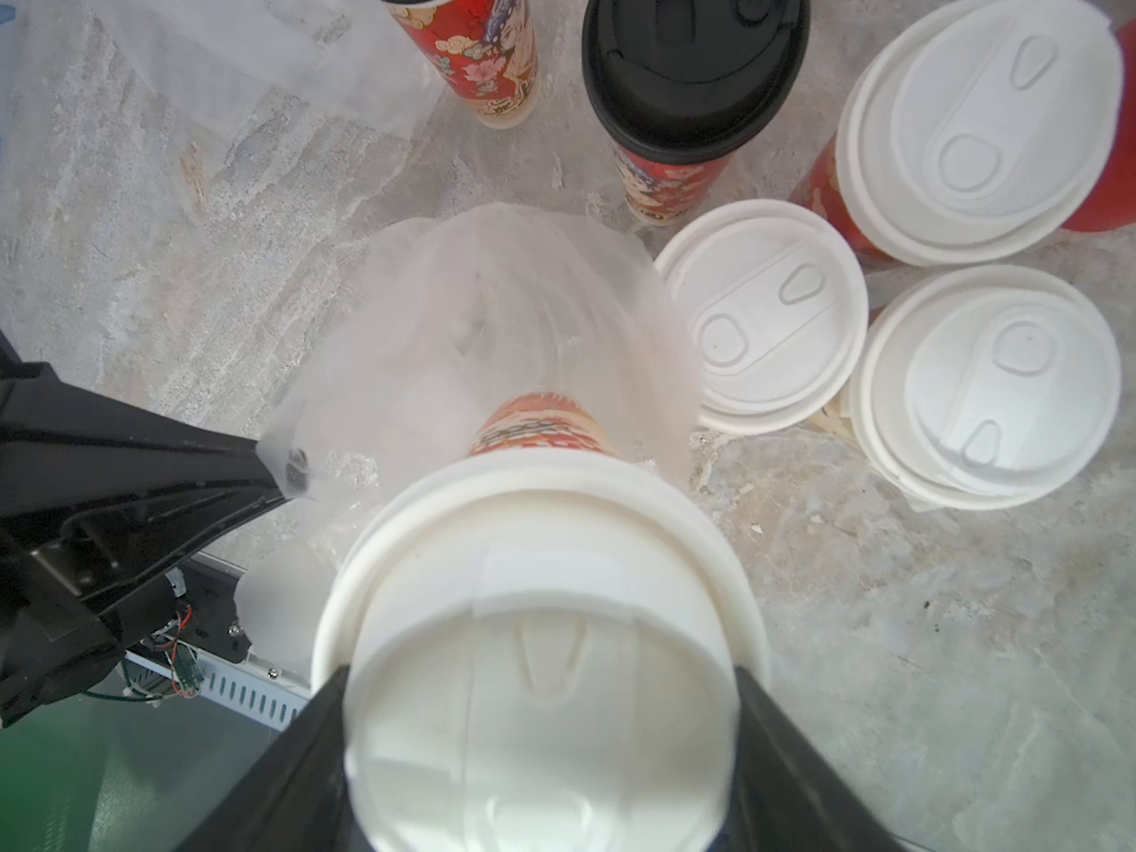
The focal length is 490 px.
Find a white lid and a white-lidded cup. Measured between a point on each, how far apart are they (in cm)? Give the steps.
White lid: pixel (762, 275), depth: about 19.4 cm
White-lidded cup: pixel (977, 403), depth: about 18.5 cm
Gap in the image plane: about 9.1 cm
Depth gap = 19.4 - 18.5 = 0.9 cm
Distance = sqrt(gap in the image plane^2 + depth gap^2) = sqrt(9.1^2 + 0.9^2) = 9.1 cm
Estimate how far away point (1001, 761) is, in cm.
36.5
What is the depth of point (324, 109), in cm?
40.4
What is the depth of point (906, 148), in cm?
18.6
